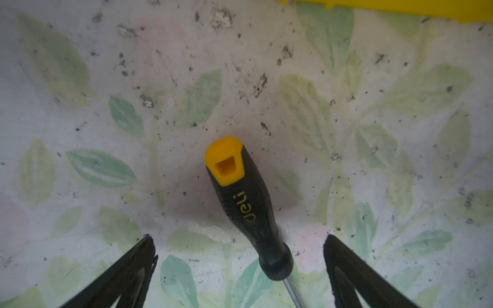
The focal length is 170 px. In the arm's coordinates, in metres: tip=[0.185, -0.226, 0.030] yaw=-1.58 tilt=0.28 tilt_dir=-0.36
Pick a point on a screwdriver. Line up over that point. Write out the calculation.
Screwdriver: at (247, 208)
Going straight down, the gripper lands at: (236, 222)
Gap right in the picture: about 0.004 m
Gap up in the picture: about 0.025 m
Picture right, in the arm's axes = (cos(yaw), sin(yaw)) = (cos(-1.58), sin(-1.58)) = (-0.009, -1.000)
Picture up, in the arm's axes = (-sin(yaw), cos(yaw)) = (1.000, -0.009)
Move = gap right * picture right + gap up * picture up = 0.004 * (-0.009, -1.000) + 0.025 * (1.000, -0.009) = (0.025, -0.004) m
Target = tip + move = (0.185, -0.226) + (0.025, -0.004) = (0.210, -0.230) m
Length of the move = sqrt(0.025^2 + (-0.004)^2) = 0.025 m
Lined up before moving (within 0.02 m)? 0.025 >= 0.02, so no
